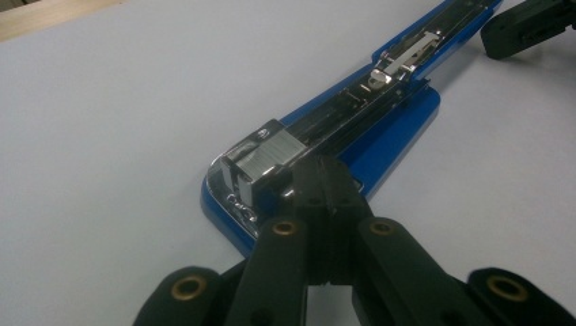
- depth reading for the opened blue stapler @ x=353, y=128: 4.7 inches
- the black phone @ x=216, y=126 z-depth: no black phone in view
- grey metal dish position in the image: not in this picture
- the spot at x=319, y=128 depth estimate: 3.9 inches
